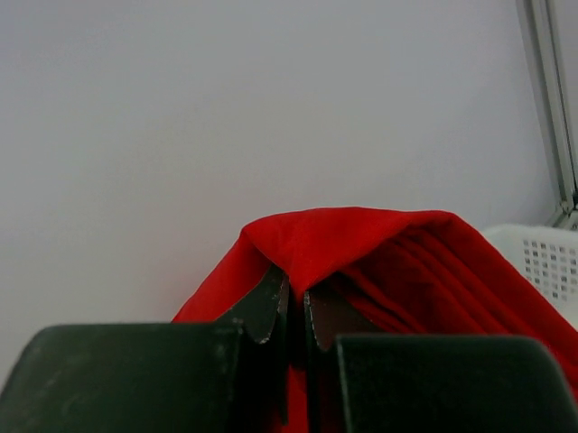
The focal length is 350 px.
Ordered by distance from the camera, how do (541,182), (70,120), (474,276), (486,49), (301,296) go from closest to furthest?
(301,296)
(474,276)
(70,120)
(486,49)
(541,182)

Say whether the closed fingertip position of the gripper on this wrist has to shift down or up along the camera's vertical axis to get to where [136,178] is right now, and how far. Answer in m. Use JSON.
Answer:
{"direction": "up", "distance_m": 0.048}

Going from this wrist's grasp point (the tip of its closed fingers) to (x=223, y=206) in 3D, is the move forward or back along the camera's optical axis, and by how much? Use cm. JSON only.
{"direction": "forward", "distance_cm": 15.4}

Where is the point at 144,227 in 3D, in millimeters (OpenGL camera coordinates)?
(-116, -8, -273)

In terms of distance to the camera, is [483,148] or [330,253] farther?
[483,148]

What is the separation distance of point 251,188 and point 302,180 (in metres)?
0.054

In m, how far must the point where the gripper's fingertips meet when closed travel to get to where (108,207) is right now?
0.176

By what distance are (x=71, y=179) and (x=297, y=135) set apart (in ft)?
0.614

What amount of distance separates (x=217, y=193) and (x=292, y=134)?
8.9cm

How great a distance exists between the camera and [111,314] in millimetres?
269

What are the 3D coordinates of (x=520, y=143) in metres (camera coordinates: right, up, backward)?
(0.344, 0.111, -0.529)

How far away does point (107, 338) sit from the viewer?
0.113 ft

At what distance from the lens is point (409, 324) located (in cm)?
13.1

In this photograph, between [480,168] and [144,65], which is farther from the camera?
[480,168]

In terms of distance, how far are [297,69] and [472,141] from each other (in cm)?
28.1

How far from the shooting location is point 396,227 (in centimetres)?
11.3

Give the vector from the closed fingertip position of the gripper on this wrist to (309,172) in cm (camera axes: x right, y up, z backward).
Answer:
(1.4, 6.2, -19.4)

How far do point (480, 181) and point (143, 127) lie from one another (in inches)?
17.28

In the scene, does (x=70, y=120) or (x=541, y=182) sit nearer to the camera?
(x=70, y=120)

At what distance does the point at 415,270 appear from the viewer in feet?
0.423

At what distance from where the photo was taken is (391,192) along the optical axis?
0.405 m

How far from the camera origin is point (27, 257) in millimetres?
236

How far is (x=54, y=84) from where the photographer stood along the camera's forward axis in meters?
0.229

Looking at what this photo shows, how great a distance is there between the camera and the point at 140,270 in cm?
27.6

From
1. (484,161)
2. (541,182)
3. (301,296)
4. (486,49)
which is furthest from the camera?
(541,182)

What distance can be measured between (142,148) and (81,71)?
0.203ft

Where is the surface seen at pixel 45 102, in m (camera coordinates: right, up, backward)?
(-0.162, 0.075, -0.228)
